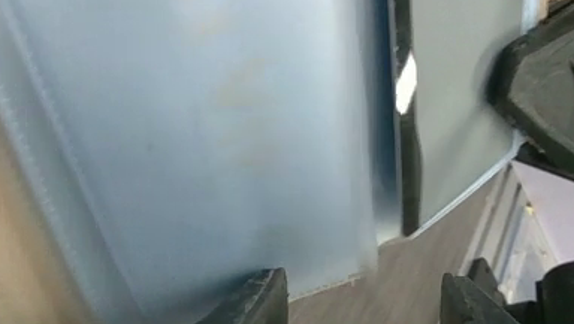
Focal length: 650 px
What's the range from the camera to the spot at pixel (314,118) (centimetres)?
13.1 centimeters.
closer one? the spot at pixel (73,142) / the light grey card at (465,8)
The spot at pixel (73,142).
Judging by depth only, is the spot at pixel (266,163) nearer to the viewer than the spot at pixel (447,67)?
Yes.
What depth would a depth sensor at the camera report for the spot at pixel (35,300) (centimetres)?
11.3 centimeters.
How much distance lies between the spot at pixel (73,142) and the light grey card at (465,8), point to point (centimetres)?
9.1 centimeters.
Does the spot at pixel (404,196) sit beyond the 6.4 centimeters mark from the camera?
Yes.
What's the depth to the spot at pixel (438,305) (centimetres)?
52.5 centimeters.
